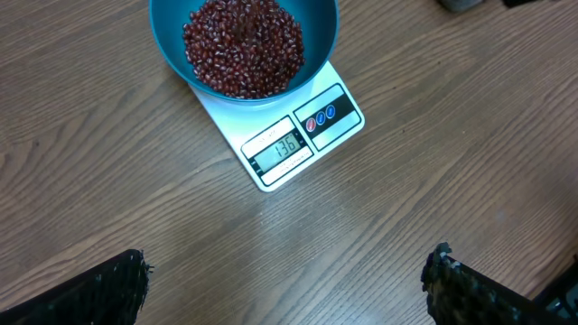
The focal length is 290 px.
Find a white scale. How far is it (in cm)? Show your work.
Location: (282, 134)
Opposite edges: (229, 142), (335, 70)
Size in the image = √((335 - 229)² + (142 - 70)²) = 128 px
Real size ≈ 15.1 cm
Distance from the camera = focal length × real size / size in the image = 290 × 15.1 / 128 = 34.2 cm
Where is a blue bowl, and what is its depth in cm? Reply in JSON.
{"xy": [313, 21], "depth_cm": 30.9}
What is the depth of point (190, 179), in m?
0.33
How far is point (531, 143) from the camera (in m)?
0.40
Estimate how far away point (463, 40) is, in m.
0.40
